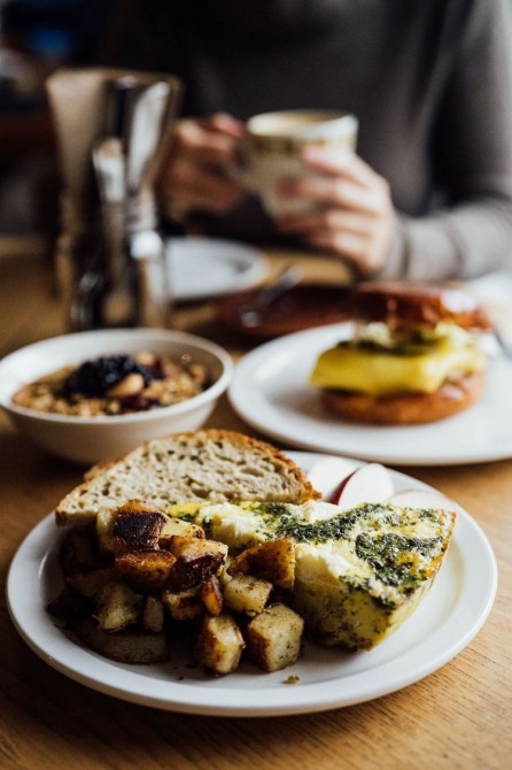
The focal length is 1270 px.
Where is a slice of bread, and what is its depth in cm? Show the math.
Pixel: (188, 475)
Edges: (60, 502), (296, 466)
Span in the image = √((296 − 60)² + (502 − 466)²) = 239 px
Real span ≈ 13.7 cm
Distance = focal length × real span / span in the image = 1270 × 13.7 / 239 = 72.8 cm
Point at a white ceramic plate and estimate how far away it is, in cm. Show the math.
Pixel: (251, 684)
Edges: (31, 646), (479, 629)
Span in the image = √((479 − 31)² + (646 − 629)²) = 448 px
Real span ≈ 21.6 cm
Distance = focal length × real span / span in the image = 1270 × 21.6 / 448 = 61.2 cm
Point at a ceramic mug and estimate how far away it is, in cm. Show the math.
Pixel: (286, 148)
Edges: (243, 186), (341, 112)
Span in the image = √((341 − 243)² + (186 − 112)²) = 123 px
Real span ≈ 10.0 cm
Distance = focal length × real span / span in the image = 1270 × 10.0 / 123 = 103.3 cm
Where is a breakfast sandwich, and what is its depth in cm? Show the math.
Pixel: (404, 356)
Edges: (319, 391), (489, 322)
Span in the image = √((489 − 319)² + (391 − 322)²) = 183 px
Real span ≈ 13.1 cm
Distance = focal length × real span / span in the image = 1270 × 13.1 / 183 = 90.9 cm
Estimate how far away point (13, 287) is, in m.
1.21
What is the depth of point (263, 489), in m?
0.71
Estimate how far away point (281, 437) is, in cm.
83.5
